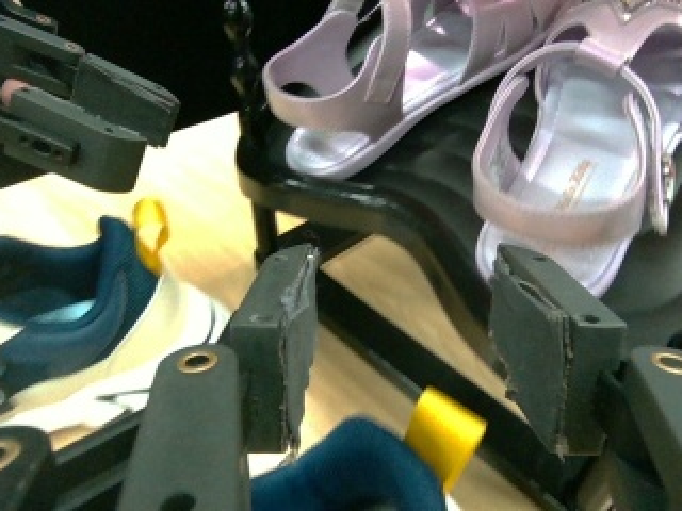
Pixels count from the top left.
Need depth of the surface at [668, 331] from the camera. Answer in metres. 0.157 m.
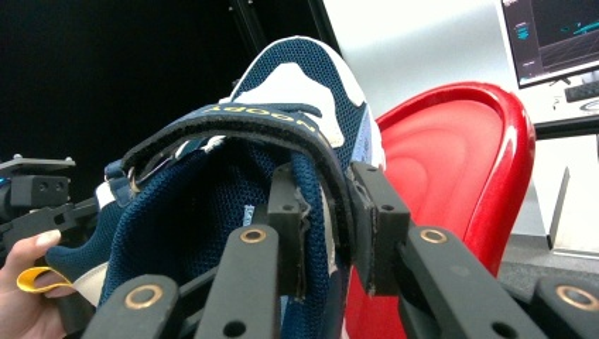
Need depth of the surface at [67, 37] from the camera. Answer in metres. 0.962 m.
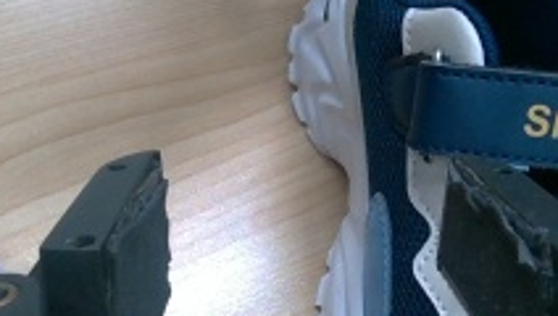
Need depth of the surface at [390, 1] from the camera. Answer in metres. 0.165 m.
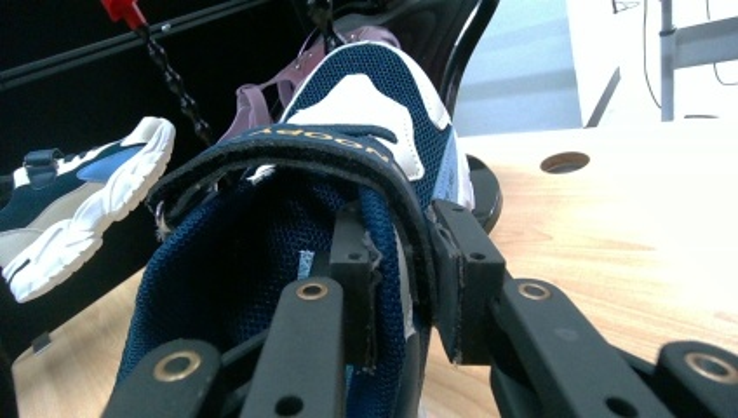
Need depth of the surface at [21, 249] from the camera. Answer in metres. 0.347 m.
